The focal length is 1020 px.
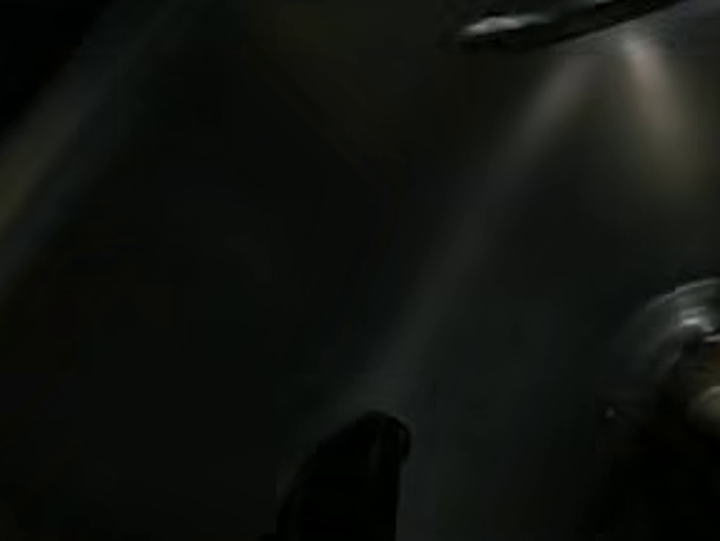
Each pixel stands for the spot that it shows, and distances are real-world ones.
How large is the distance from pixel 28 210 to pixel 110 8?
8.9 centimetres

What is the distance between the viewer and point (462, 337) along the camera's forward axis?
48.5 centimetres

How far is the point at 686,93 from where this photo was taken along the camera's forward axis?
1.696 ft

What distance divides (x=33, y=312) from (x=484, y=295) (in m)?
0.22

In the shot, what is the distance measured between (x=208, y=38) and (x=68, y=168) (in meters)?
0.08

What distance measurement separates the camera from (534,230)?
20.08 inches

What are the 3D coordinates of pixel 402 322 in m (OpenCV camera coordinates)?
(0.021, 0.025, 0.487)

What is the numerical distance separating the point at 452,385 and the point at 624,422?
8.2cm

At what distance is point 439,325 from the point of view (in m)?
0.49

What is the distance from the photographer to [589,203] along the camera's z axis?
508 mm

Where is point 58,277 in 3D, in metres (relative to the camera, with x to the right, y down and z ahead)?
(-0.106, 0.003, 0.368)

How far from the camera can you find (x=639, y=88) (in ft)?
1.73

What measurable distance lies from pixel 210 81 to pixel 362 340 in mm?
139

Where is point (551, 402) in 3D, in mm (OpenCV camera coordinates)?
(87, 60, 455)

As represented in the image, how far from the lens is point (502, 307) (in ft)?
1.61

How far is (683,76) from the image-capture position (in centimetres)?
52.1

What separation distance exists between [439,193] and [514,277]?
0.184 feet

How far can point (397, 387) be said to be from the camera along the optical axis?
1.566ft
